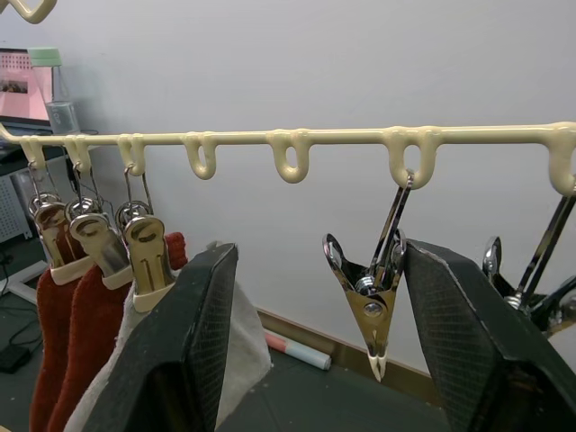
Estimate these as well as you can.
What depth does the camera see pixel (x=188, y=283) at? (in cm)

Looks like 7.6 centimetres.

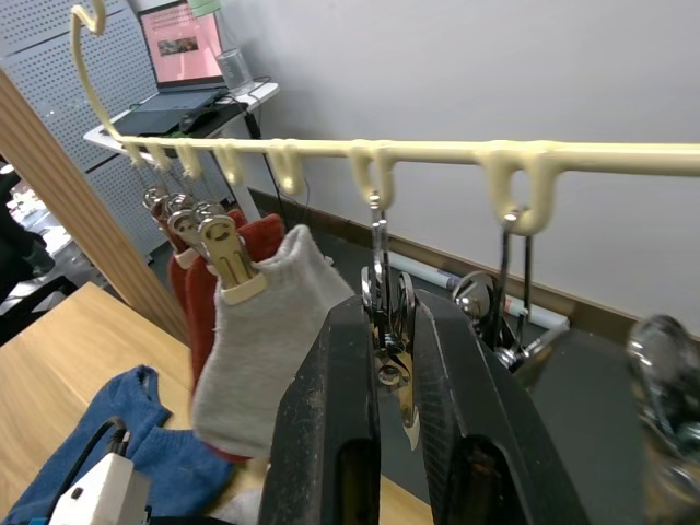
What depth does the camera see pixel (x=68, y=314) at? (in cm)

Looks like 57.8 centimetres.

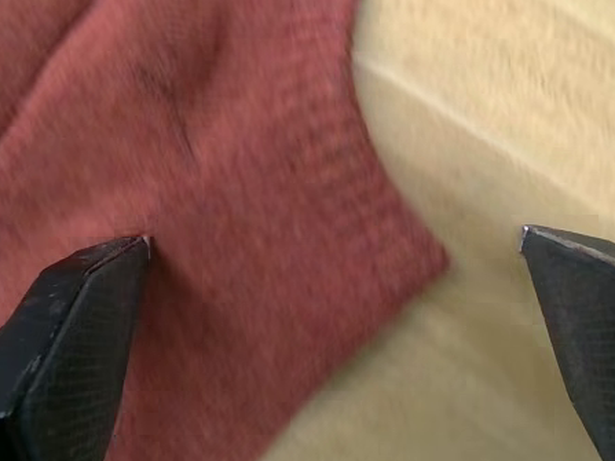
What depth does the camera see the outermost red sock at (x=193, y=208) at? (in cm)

Looks like 10.1 centimetres.

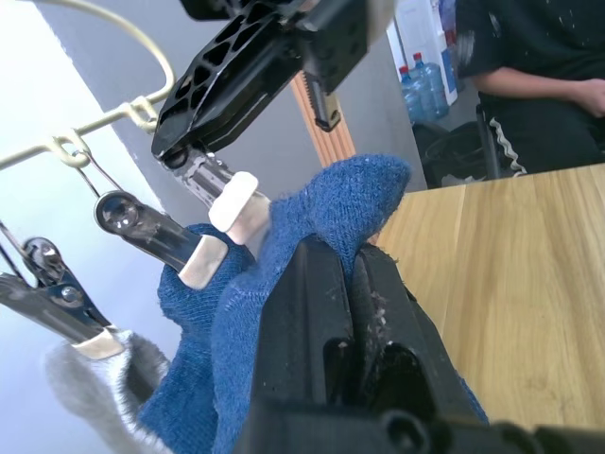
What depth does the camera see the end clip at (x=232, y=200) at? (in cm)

Looks like 13.0 centimetres.

